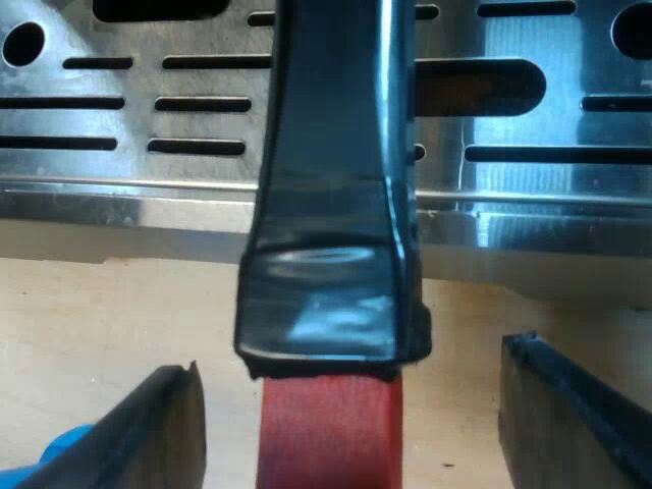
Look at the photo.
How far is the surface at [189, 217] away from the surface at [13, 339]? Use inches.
The surface at [13, 339] lies at a distance from the surface at [189, 217] of about 5.0 inches.

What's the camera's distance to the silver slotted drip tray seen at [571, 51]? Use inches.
The silver slotted drip tray seen at [571, 51] sits 7.4 inches from the camera.

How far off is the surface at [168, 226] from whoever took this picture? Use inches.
The camera sees the surface at [168, 226] at a depth of 8.5 inches.

